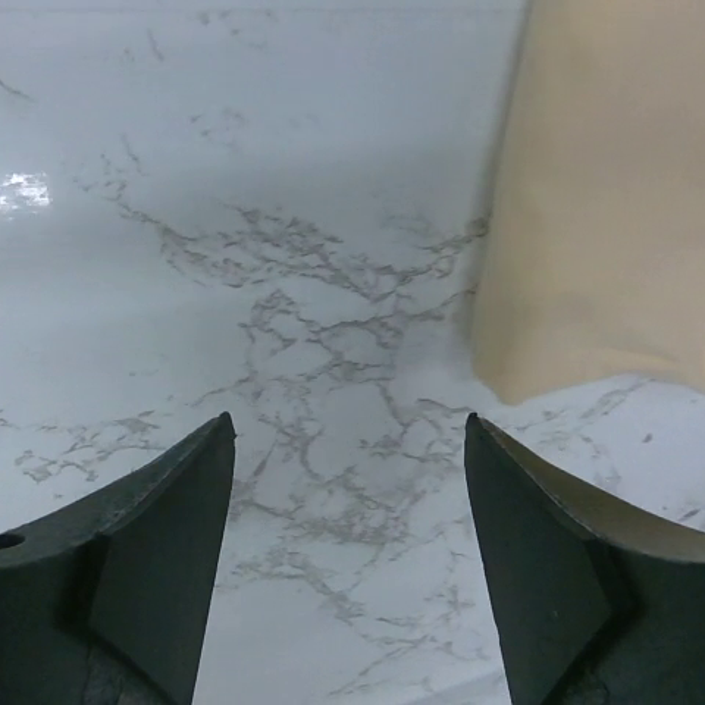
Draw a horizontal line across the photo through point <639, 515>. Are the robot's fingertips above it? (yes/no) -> Yes
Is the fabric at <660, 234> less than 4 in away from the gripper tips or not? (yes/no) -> No
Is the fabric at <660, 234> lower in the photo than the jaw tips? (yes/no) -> No
